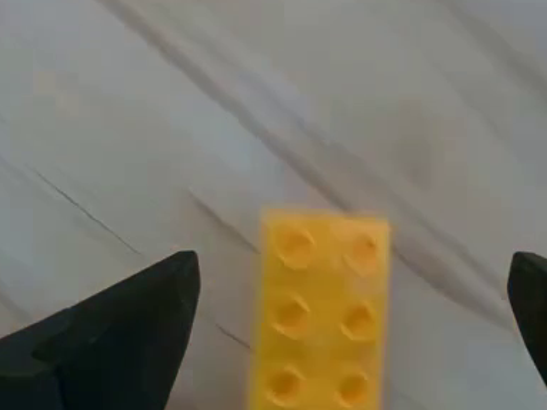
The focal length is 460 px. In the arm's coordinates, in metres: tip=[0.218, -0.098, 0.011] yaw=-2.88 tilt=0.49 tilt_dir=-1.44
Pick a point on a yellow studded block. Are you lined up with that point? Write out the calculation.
Yellow studded block: pixel (322, 322)
Where the gripper would land: (358, 273)
Offset right in the picture ≈ -0.009 m
Offset up in the picture ≈ -0.011 m
Picture right, in the arm's axes = (cos(yaw), sin(yaw)) = (cos(-2.88), sin(-2.88)) = (-0.966, -0.259)
Picture up, in the arm's axes = (-sin(yaw), cos(yaw)) = (0.259, -0.966)
Move = offset right × picture right + offset up × picture up = -0.009 × (-0.966, -0.259) + (-0.011) × (0.259, -0.966) = (0.006, 0.013) m
New position = tip + move = (0.218, -0.098) + (0.006, 0.013) = (0.224, -0.085) m
Distance to move = √(0.006² + 0.013²) = 0.014 m
Lined up (within 0.02 m)? 0.014 < 0.02, so yes
